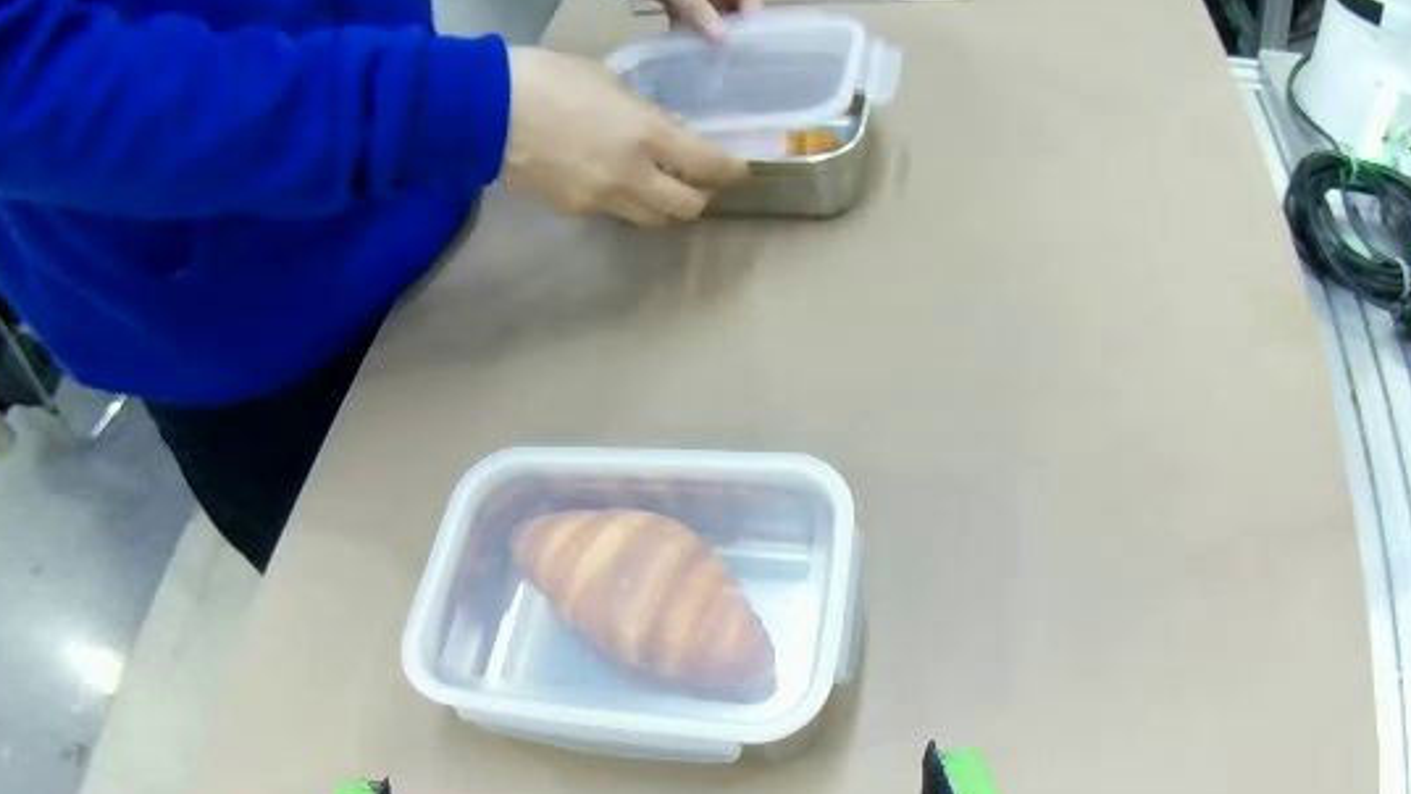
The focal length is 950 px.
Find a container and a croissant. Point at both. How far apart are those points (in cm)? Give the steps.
Container: pixel (490, 653), depth ≈ 45.6 cm
Croissant: pixel (624, 574), depth ≈ 42.2 cm
Offset across the image ≈ 7.8 cm
Depth offset = 45.6 − 42.2 = 3.4 cm
Distance = √(offset across the image² + depth offset²) = √(7.8² + 3.4²) = 8.5 cm
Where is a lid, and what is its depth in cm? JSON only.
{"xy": [786, 67], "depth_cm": 60.8}
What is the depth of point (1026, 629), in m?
0.408
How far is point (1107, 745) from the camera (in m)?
0.369
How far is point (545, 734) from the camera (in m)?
0.413
